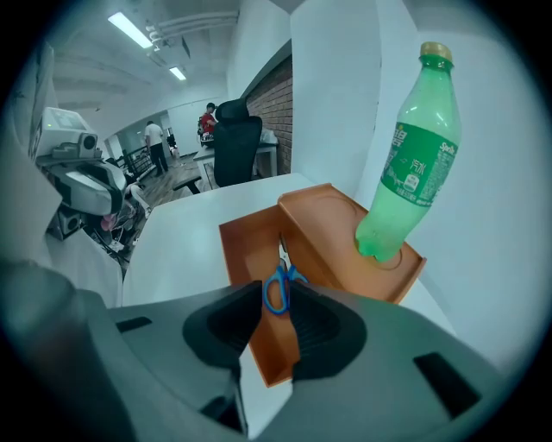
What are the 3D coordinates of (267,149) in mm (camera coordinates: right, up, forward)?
(-88, 668, 1168)

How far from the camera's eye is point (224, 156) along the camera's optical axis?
2.809ft

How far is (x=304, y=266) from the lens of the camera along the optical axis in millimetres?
214

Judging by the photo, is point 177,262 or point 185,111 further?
point 185,111

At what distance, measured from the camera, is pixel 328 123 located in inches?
12.20

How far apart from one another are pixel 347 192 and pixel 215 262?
1.181ft

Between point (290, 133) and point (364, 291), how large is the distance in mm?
1084

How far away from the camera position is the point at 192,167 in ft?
10.42

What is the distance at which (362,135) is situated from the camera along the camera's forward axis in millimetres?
227

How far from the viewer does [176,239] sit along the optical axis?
27.3cm

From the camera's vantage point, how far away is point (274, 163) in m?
1.31

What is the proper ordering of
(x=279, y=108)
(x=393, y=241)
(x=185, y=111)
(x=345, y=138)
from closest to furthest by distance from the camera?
(x=393, y=241) → (x=345, y=138) → (x=279, y=108) → (x=185, y=111)

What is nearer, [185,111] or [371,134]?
[371,134]

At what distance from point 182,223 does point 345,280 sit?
0.39 meters

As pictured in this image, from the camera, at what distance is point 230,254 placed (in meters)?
0.23

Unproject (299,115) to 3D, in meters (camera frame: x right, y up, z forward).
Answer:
(0.089, 0.405, 0.426)

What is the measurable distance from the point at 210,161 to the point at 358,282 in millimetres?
1272
